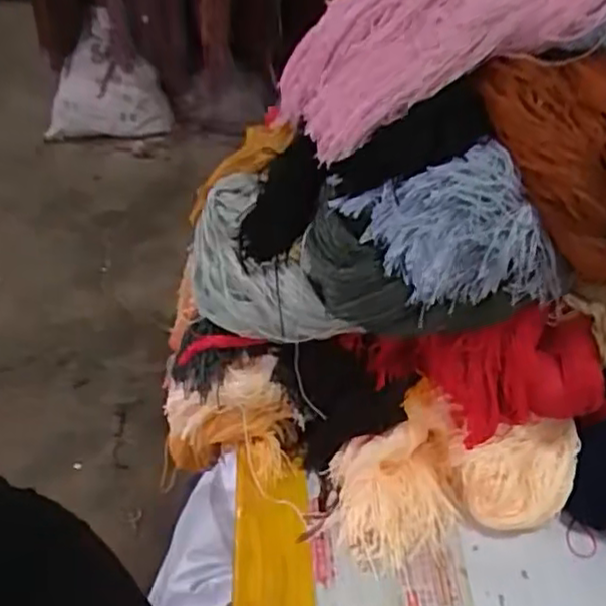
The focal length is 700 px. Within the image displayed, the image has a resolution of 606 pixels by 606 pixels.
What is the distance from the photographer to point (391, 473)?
24.11 inches

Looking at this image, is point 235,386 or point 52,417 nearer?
point 235,386

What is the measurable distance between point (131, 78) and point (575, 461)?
2.409 metres

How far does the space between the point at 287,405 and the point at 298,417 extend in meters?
0.017

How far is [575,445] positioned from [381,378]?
183mm

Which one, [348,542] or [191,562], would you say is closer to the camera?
[348,542]

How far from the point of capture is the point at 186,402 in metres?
0.627

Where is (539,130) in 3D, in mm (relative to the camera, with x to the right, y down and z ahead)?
(156, -112, 465)

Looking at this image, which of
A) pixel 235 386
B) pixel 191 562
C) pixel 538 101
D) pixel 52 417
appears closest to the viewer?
pixel 538 101

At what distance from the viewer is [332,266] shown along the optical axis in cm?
51.5

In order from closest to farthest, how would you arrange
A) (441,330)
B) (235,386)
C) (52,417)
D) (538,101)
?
(538,101) → (441,330) → (235,386) → (52,417)

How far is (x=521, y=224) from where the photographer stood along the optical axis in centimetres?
48.1

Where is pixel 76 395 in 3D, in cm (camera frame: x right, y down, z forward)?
(-54.3, 22.7, 169.6)

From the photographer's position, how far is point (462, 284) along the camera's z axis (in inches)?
19.50

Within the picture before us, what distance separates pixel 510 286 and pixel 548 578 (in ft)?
0.816

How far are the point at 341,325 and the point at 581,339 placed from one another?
194 millimetres

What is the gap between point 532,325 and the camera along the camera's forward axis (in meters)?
0.555

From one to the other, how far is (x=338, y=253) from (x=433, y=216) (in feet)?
0.239

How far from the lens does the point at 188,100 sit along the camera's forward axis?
2.712 meters

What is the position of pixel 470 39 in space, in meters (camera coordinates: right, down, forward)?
(0.116, -0.180, 0.497)

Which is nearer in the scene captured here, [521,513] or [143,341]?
[521,513]

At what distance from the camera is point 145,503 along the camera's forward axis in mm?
1311

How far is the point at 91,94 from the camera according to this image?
259.7 cm
